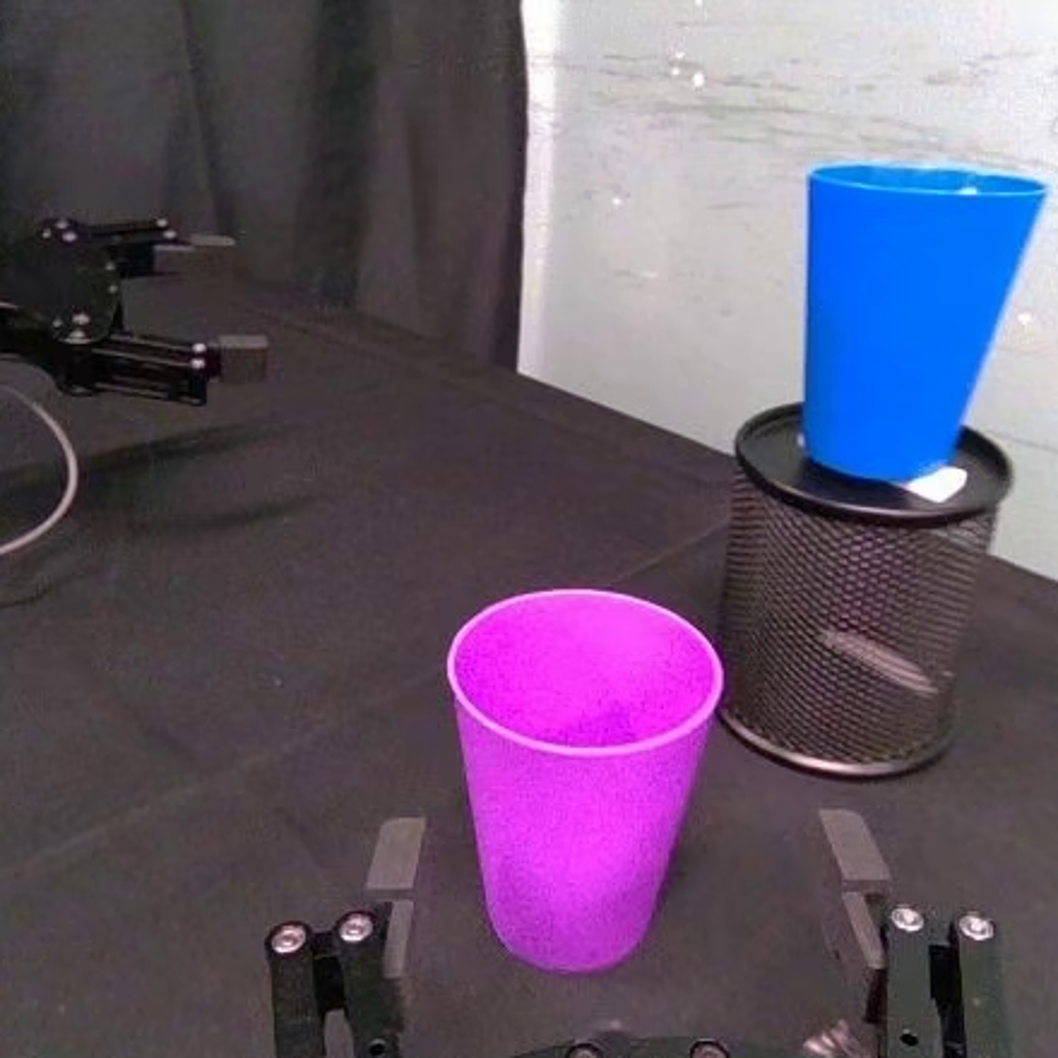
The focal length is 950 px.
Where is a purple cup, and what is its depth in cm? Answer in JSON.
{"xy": [587, 691], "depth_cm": 25.4}
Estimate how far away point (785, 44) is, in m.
0.752
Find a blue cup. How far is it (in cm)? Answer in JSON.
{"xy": [914, 246], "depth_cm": 23.8}
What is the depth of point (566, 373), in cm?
105.1
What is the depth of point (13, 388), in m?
0.585
